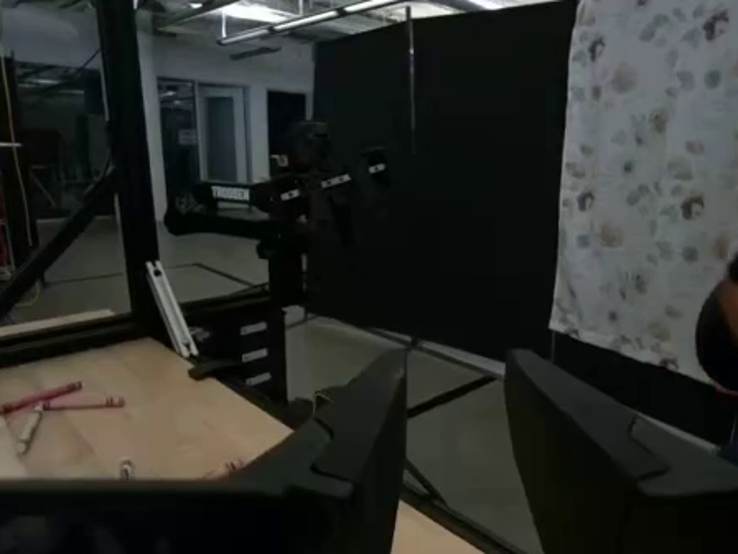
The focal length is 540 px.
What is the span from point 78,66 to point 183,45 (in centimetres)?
79.2

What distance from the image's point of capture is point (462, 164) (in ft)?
7.20

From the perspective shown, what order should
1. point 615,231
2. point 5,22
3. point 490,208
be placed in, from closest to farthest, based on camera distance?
point 615,231 → point 490,208 → point 5,22

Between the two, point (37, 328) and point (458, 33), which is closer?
point (37, 328)

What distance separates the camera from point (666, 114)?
3.583ft

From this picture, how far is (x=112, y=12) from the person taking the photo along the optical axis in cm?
69.3

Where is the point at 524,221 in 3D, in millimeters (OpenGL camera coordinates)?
(603, 213, -2021)

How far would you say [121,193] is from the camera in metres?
0.74

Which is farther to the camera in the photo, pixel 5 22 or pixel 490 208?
pixel 5 22

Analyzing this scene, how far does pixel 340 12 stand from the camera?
4.17 meters

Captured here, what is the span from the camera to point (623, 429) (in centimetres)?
6.7

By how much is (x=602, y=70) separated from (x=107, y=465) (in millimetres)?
1246

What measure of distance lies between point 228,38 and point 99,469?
449.4cm

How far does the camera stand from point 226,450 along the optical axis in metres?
0.49

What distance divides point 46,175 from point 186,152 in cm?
98.1

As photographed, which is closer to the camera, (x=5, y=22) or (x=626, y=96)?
(x=626, y=96)

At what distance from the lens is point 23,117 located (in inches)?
156.94

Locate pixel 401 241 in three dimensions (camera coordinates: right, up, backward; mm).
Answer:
(155, 165, -2499)

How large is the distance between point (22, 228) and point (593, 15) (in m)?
3.74

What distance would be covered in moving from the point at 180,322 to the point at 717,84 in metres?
1.08

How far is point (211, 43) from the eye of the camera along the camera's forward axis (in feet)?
14.26

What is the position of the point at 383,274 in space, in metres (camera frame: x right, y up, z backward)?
(0.074, 0.011, -2.617)

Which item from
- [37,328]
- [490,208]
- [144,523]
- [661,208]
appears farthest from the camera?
[490,208]
